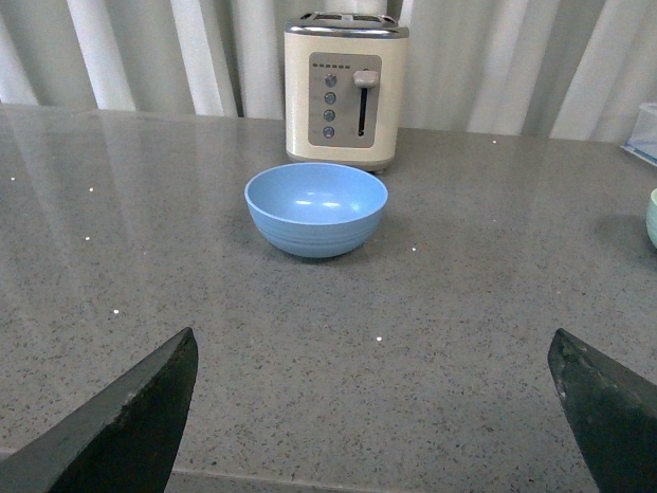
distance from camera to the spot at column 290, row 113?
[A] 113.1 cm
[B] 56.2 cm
[B]
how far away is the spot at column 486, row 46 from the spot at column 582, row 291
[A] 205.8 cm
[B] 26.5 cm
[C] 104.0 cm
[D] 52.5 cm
[D]
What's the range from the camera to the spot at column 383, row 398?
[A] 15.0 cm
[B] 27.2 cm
[B]
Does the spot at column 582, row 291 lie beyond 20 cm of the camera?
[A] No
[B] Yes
[B]
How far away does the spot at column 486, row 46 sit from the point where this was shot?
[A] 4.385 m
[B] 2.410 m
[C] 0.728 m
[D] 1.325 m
[C]
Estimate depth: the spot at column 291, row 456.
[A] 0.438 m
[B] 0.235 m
[B]
